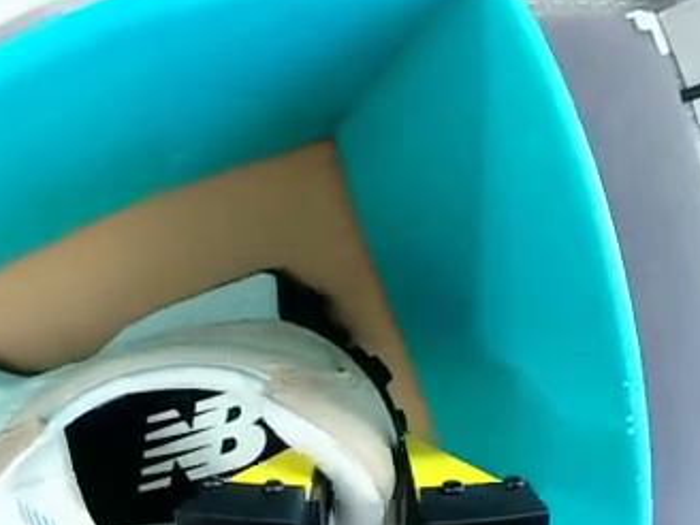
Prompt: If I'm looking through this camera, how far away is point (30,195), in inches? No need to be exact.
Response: 4 in.

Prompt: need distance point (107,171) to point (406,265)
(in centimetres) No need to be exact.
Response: 12 cm.

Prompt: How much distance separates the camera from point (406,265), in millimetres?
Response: 177 mm.

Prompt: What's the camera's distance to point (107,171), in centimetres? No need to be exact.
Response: 12 cm.

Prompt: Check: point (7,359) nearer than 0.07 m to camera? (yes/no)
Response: No.

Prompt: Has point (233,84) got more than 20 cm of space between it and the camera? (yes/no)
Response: No.

